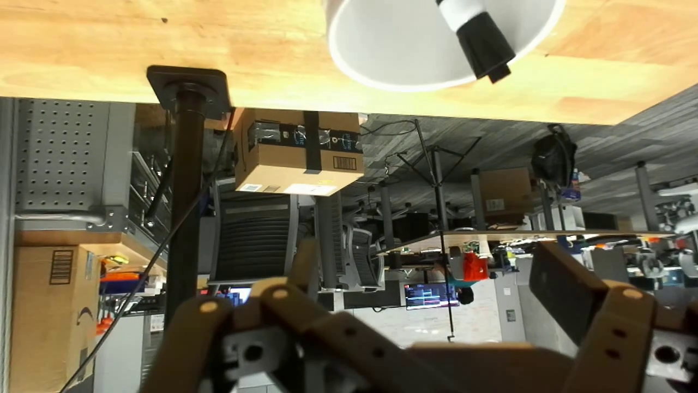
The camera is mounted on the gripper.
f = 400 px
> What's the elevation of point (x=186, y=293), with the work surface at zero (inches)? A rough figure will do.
8 inches.
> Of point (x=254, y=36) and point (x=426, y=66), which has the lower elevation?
Point (x=254, y=36).
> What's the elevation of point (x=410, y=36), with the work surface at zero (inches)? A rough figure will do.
4 inches.
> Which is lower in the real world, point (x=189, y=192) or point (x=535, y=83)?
Point (x=535, y=83).
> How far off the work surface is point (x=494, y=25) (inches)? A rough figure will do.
4 inches.
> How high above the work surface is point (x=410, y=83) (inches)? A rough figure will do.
4 inches.
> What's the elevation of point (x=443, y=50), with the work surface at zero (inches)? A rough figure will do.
4 inches.
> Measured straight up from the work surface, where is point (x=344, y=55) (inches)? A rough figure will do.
4 inches.
